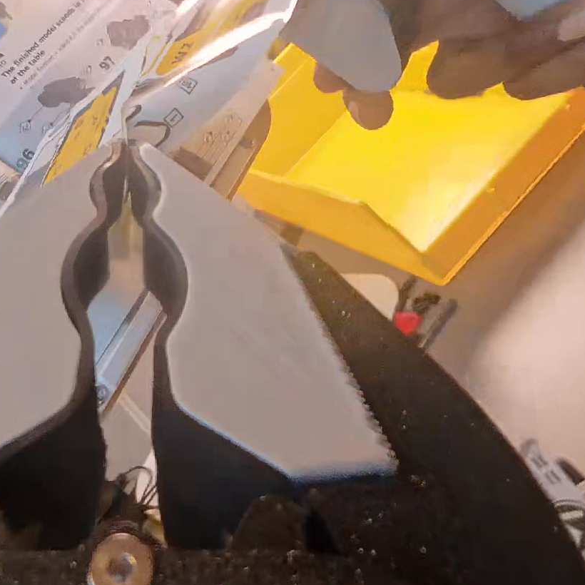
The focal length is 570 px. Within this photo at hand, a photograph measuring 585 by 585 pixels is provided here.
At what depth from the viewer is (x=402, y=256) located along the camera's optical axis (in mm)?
430

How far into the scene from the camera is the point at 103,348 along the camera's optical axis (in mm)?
291

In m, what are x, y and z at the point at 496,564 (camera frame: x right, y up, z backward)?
(0.018, -0.026, -0.068)

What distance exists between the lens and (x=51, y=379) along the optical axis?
0.07m

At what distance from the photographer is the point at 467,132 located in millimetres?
530

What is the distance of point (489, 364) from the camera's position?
390 mm

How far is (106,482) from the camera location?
0.49 meters

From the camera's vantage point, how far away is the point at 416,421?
8.0cm

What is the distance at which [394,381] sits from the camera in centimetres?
8.4

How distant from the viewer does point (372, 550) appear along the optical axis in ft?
0.22

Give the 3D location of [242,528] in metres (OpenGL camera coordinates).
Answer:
(-0.006, -0.024, -0.064)
